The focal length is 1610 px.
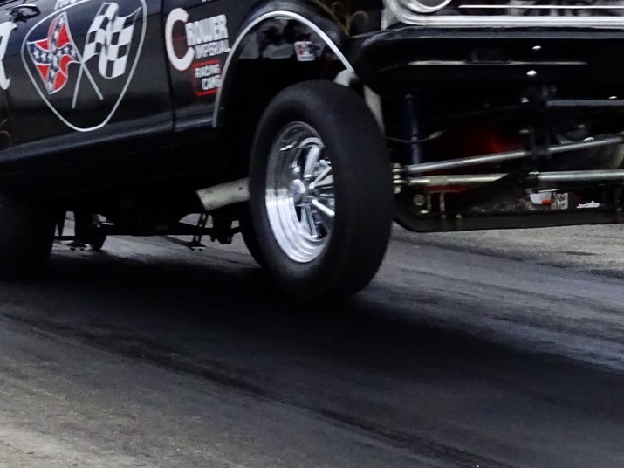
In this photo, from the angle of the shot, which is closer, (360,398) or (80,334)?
(360,398)

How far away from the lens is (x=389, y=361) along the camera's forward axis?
19.3 ft

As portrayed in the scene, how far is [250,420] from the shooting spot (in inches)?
193

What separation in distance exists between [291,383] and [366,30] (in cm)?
123

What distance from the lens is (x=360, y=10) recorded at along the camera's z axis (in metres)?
5.17

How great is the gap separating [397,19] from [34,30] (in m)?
2.55

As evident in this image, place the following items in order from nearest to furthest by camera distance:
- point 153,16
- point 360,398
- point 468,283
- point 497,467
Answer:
1. point 497,467
2. point 360,398
3. point 153,16
4. point 468,283

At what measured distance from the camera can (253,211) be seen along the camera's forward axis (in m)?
5.69

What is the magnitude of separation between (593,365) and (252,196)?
1.42 meters

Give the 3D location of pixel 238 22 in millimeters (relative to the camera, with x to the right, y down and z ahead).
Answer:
(-262, -757, 5740)

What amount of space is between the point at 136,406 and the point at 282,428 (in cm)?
53

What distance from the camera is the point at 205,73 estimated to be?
5950 mm

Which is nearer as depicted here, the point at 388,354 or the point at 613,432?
the point at 613,432

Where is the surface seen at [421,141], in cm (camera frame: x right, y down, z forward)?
(37, -31, 547)

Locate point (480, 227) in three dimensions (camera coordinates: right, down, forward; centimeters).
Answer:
(59, -2, 562)

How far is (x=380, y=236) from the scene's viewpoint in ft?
17.1

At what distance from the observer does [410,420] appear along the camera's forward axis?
4932 mm

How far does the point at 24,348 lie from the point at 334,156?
61.3 inches

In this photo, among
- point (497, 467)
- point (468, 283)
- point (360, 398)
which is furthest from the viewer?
point (468, 283)

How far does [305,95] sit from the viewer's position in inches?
211

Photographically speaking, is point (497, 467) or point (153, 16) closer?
point (497, 467)

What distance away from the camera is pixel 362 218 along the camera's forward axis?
516 cm

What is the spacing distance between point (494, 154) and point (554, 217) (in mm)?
403
